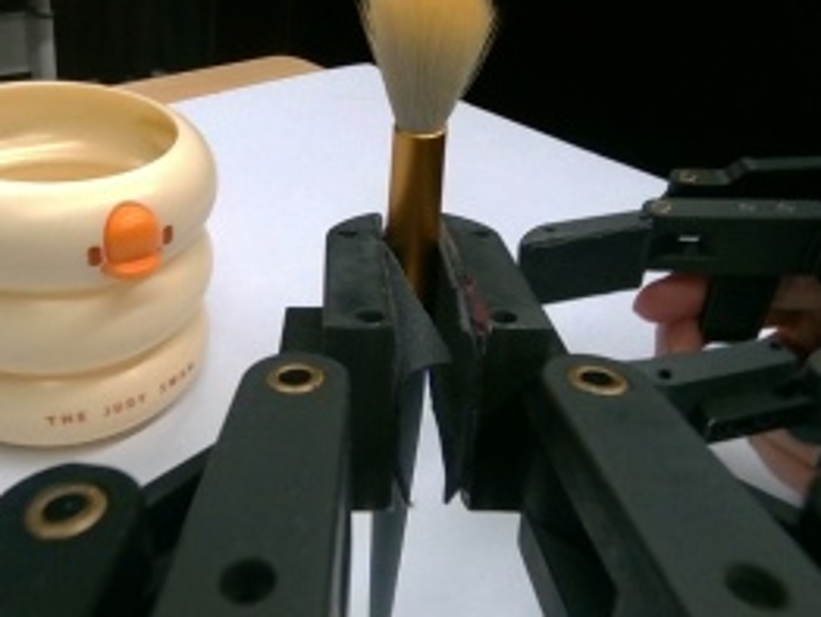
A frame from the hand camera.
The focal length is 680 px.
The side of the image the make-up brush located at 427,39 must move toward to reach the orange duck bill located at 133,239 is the left.
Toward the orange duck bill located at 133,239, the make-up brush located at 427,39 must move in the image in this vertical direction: down.
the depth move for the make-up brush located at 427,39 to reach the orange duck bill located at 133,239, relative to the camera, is farther
